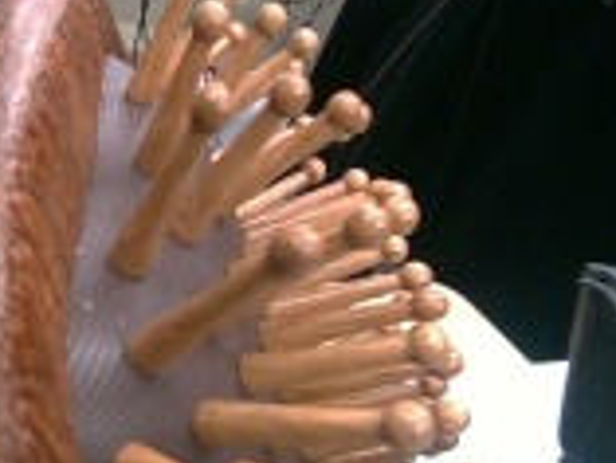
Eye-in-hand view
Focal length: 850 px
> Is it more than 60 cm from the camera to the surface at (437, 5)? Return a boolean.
True
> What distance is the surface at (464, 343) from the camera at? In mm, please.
542 mm
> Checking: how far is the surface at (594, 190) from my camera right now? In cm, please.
143.1 cm
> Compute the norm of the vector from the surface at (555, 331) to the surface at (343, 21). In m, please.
0.598 m
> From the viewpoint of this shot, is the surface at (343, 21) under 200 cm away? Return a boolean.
True
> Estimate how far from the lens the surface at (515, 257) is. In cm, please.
152.5 cm
